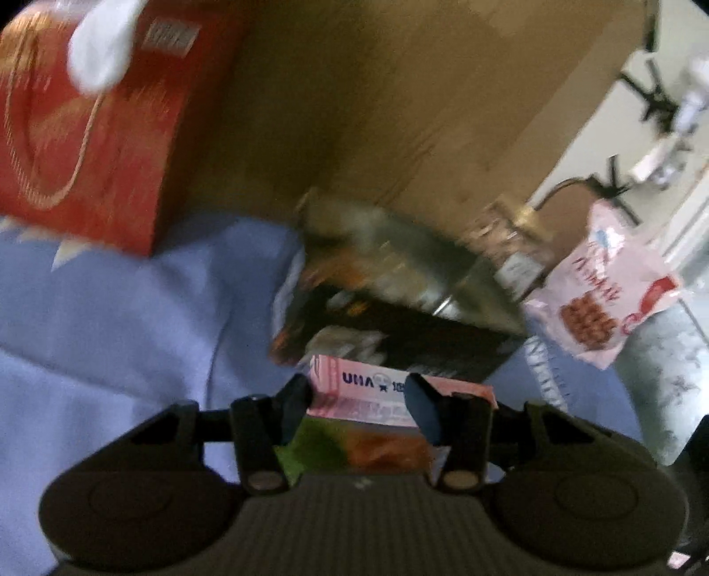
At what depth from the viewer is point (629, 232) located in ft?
1.25

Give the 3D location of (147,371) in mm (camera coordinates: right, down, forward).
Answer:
(-132, 41, 168)

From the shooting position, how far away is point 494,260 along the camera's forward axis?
35.8 cm

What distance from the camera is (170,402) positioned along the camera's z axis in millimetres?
165

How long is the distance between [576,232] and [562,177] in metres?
0.10

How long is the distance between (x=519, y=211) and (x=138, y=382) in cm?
39.4

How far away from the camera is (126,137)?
15.6 cm

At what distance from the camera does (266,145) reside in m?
0.30

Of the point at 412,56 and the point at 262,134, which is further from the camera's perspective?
the point at 262,134

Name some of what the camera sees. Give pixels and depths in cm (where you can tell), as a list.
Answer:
- pink biscuit bag [603,288]: 41.0 cm
- dark open box [399,310]: 20.5 cm
- long pink snack box [390,392]

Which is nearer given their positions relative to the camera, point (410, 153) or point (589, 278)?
point (410, 153)

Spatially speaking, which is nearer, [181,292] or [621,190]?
[181,292]

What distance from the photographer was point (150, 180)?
185 millimetres

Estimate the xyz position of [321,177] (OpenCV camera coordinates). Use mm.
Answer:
(-46, -141, 346)

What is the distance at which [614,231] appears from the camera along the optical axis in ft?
1.26

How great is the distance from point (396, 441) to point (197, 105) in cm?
28.4

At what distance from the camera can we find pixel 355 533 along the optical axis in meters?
0.04

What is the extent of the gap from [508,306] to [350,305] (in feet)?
0.55
